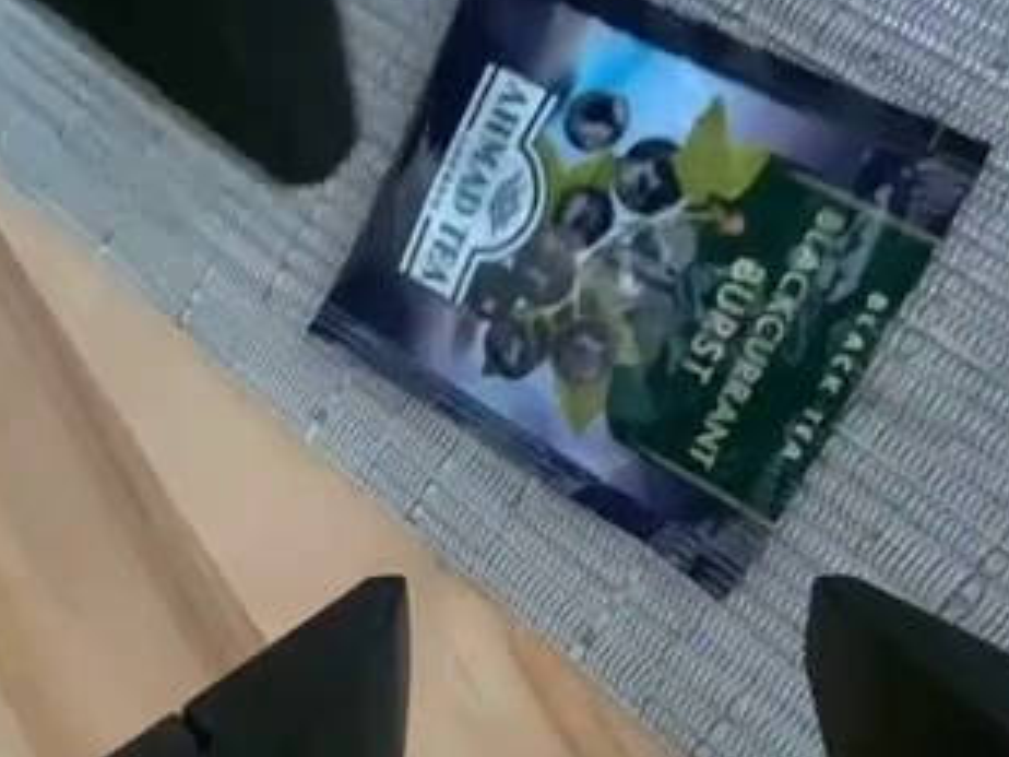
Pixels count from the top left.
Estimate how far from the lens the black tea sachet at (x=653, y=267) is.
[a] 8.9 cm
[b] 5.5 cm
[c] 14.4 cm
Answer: [c]
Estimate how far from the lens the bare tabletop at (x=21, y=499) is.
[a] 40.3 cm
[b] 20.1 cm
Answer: [b]
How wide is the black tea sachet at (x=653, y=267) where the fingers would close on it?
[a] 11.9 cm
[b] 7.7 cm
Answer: [b]
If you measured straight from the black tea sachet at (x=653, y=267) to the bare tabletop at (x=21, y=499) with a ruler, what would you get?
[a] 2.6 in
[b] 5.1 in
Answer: [b]
